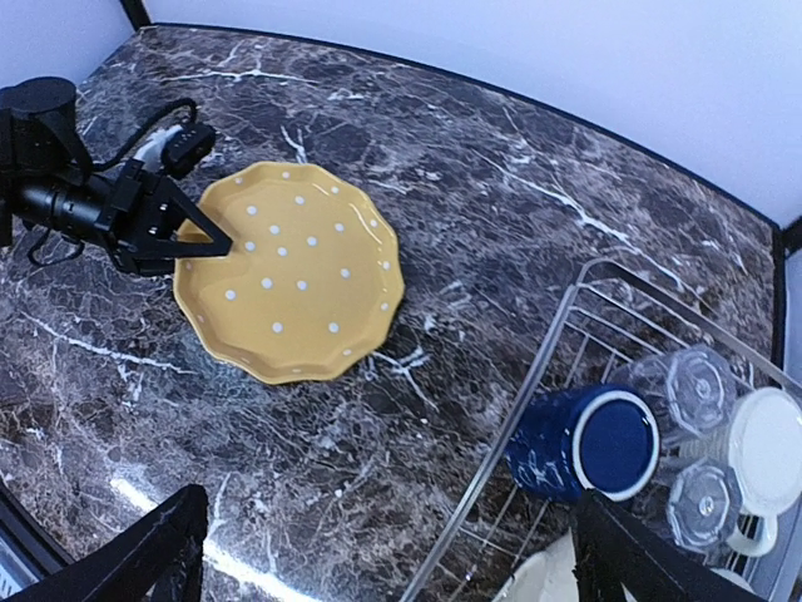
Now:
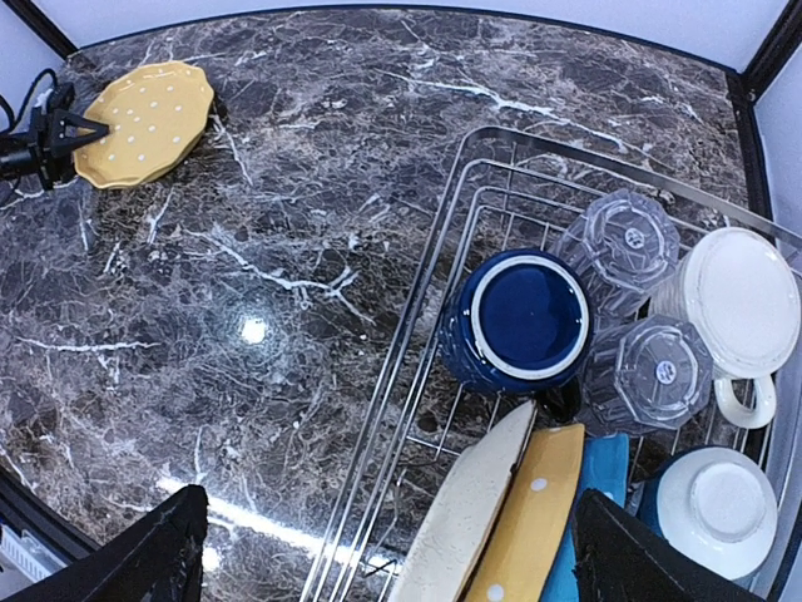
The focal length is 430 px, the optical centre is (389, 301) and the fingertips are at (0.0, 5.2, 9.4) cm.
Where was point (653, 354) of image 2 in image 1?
[700, 490]
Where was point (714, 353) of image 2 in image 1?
[744, 493]
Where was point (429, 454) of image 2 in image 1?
[466, 542]
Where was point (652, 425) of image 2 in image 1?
[689, 549]
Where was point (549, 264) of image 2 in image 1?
[639, 402]
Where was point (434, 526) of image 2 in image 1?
out of view
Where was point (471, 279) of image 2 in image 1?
[574, 401]
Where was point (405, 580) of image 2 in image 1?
out of view
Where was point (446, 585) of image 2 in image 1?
out of view
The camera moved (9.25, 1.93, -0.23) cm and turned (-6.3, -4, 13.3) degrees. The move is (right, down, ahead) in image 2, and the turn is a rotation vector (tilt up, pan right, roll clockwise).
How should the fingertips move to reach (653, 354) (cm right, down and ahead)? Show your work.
In image 1: (700, 490)
Lens distortion: too large to triangulate
Depth ≈ 21.2 cm
Right of the camera ≈ 15.1 cm
Down from the camera ≈ 3.0 cm
Offset = (right, down, depth) − fingertips = (15.1, 3.0, 21.2) − (0.0, 5.2, 9.4) = (15.1, -2.2, 11.8) cm
Between the fingers? no
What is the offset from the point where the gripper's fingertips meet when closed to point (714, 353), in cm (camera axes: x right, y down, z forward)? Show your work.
In image 1: (744, 493)
Lens distortion: too large to triangulate
Depth ≈ 20.4 cm
Right of the camera ≈ 19.4 cm
Down from the camera ≈ 3.1 cm
Offset = (right, down, depth) − fingertips = (19.4, 3.1, 20.4) − (0.0, 5.2, 9.4) = (19.4, -2.1, 11.0) cm
Between the fingers? no
